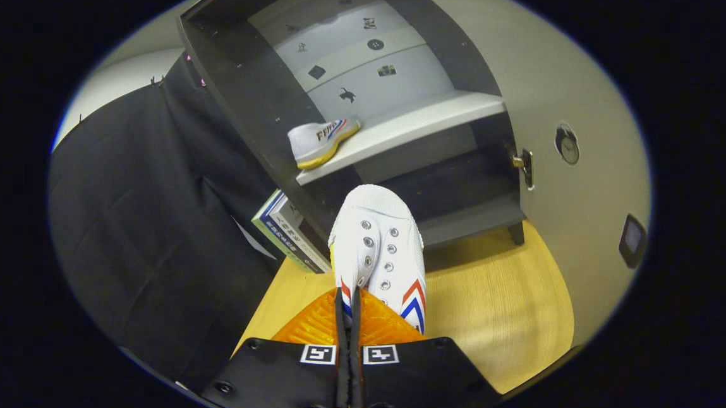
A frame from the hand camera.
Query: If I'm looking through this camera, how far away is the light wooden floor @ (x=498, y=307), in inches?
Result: 9.6 inches
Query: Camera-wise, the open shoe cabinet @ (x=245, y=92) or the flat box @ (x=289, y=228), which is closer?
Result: the open shoe cabinet
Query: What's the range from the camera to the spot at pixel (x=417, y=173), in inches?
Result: 20.9 inches
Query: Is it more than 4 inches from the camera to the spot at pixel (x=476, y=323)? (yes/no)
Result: yes
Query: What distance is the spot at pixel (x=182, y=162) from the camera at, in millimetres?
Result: 652 millimetres
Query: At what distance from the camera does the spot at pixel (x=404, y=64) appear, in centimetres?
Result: 37.5 centimetres
